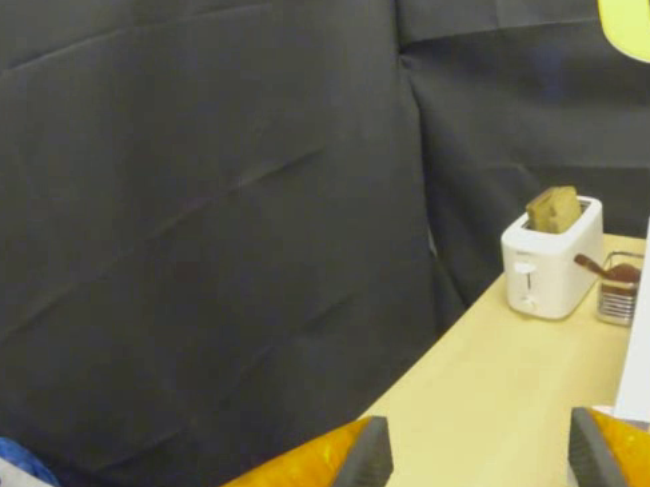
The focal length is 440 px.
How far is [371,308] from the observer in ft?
3.50

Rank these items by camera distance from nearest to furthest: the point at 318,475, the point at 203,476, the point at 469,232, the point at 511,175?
the point at 318,475 → the point at 203,476 → the point at 511,175 → the point at 469,232

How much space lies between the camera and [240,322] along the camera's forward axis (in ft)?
2.88

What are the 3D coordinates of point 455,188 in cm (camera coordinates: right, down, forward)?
(34.8, -16.9, 109.9)

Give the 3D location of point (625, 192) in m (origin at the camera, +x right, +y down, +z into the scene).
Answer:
(0.698, -0.141, 0.814)

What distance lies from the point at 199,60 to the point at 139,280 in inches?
18.50

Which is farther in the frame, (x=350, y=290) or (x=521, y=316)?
(x=350, y=290)

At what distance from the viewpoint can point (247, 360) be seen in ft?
2.94

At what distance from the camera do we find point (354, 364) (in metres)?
1.06

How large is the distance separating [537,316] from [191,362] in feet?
2.28

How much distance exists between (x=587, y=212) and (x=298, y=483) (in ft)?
2.55

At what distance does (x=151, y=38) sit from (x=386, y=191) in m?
0.69

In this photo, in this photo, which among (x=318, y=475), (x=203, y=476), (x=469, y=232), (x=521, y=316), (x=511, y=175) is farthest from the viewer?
(x=469, y=232)

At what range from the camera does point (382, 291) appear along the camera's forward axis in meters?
1.08

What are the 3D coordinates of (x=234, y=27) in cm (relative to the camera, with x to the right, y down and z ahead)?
(-22.6, -48.0, 75.8)

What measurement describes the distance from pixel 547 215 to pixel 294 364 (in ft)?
2.19

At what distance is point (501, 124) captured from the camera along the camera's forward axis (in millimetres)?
942

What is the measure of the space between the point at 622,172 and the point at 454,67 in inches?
20.28

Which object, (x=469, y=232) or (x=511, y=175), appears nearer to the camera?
(x=511, y=175)

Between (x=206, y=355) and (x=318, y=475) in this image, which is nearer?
(x=318, y=475)

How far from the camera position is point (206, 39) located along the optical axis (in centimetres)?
73.6

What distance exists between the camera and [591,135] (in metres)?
0.81

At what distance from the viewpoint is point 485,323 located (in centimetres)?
74.1
